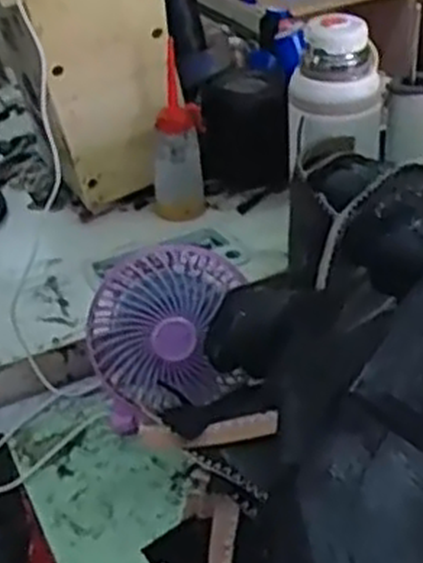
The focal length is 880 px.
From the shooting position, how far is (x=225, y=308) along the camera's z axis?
598 millimetres

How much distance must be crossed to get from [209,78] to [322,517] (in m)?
0.614

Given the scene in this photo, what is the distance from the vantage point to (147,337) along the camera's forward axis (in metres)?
0.651

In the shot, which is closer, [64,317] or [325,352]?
[325,352]

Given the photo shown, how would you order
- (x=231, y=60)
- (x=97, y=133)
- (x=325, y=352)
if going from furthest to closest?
(x=231, y=60) → (x=97, y=133) → (x=325, y=352)

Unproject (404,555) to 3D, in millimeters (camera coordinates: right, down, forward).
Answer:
(85, 120, 395)

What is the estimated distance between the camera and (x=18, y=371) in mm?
723

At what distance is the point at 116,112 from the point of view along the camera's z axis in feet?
2.850

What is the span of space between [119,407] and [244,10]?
0.880 m

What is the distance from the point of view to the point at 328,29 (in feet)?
2.419

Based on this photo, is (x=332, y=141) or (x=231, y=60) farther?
(x=231, y=60)

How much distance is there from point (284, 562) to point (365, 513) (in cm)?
5.7

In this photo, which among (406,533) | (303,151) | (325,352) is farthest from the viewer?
(303,151)

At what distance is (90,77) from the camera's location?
831mm

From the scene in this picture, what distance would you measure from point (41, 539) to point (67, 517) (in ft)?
0.075

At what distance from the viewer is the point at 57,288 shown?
2.637 feet

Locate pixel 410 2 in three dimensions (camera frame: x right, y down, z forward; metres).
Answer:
(0.510, -0.715, 2.198)

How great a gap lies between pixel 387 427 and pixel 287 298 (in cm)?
17.1

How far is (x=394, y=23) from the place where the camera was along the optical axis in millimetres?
2235

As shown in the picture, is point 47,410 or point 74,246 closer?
point 47,410

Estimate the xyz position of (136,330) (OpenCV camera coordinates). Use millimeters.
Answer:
(-56, 36, 659)

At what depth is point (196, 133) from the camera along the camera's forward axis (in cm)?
86.4

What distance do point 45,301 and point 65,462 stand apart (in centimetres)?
17.2
